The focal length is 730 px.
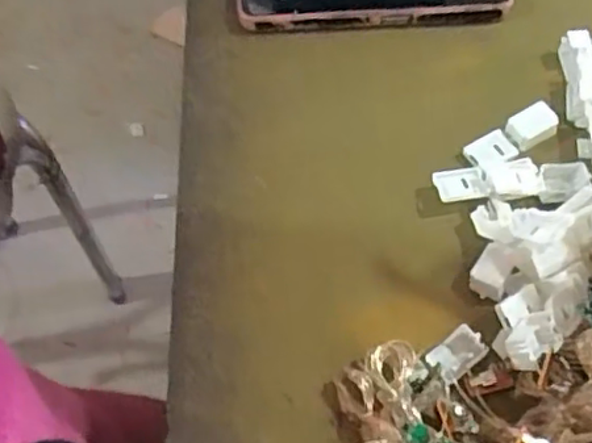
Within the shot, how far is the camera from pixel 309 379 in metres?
0.350

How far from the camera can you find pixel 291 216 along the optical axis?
396mm

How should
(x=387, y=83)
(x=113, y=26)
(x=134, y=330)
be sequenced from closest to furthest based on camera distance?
(x=387, y=83)
(x=134, y=330)
(x=113, y=26)

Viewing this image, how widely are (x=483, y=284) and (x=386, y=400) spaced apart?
0.253ft

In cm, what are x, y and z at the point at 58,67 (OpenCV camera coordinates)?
(-42.8, -27.3, 137.3)

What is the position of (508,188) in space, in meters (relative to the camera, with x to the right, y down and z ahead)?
(0.113, -0.017, 0.389)

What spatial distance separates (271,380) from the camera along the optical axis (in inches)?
13.71

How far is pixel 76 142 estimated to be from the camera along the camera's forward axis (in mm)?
1314

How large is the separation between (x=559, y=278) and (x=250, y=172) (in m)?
0.171

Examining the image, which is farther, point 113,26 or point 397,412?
point 113,26

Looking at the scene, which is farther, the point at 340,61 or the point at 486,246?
the point at 340,61

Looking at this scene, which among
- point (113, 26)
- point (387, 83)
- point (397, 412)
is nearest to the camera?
point (397, 412)

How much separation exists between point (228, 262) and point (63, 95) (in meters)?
1.058

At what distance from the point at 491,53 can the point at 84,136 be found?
0.999 meters

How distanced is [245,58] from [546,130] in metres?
0.181

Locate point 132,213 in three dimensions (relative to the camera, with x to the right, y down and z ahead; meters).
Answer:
(-0.274, -0.010, 1.248)

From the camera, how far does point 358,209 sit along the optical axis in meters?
0.400

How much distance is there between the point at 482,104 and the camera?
16.80 inches

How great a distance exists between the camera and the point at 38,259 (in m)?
1.244

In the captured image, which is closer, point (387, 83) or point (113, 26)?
point (387, 83)

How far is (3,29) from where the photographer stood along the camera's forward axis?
1.446 m

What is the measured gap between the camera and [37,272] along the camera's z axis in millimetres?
1255

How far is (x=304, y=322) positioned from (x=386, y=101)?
14.7 cm
